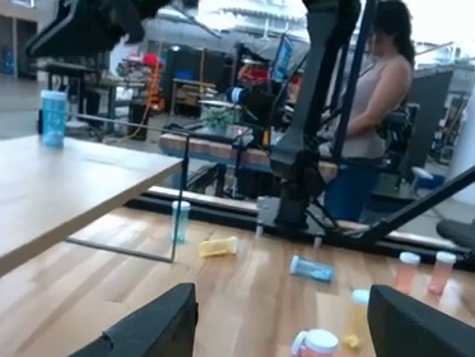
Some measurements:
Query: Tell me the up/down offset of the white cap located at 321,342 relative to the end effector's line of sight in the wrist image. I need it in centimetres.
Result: You need 14.7 centimeters down.
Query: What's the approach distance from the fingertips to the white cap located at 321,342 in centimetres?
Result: Around 19.5 centimeters to go.
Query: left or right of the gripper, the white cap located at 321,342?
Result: Right for the white cap located at 321,342.
